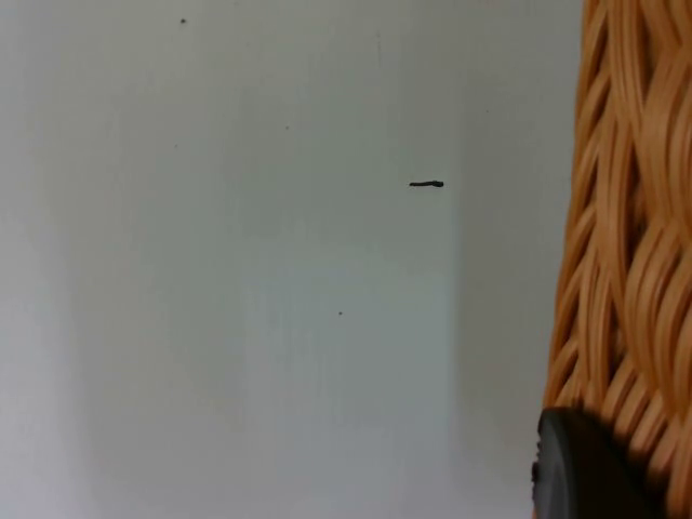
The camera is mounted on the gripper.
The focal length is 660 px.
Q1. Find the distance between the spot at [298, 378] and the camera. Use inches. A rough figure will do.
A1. It's roughly 9 in from the lens.

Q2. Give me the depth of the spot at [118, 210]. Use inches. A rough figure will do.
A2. Around 8 in.

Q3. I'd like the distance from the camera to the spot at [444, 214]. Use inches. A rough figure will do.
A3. Its depth is about 10 in.

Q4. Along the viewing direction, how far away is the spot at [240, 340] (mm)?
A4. Close to 225 mm.

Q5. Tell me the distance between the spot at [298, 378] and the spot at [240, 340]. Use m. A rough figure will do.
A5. Somewhere around 0.03 m.

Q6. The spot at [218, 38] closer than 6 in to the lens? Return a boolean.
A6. False

